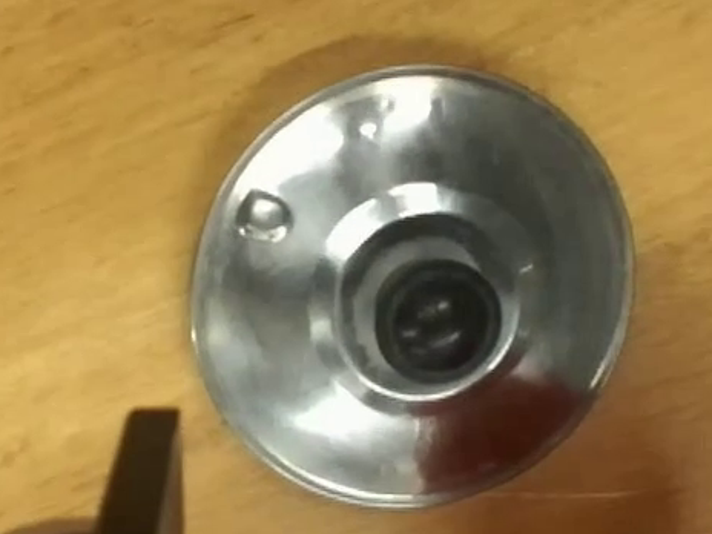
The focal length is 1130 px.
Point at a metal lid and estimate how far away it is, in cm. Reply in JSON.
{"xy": [412, 283], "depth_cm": 21.8}
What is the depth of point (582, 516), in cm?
25.6
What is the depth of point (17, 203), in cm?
22.4
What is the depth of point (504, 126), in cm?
22.1
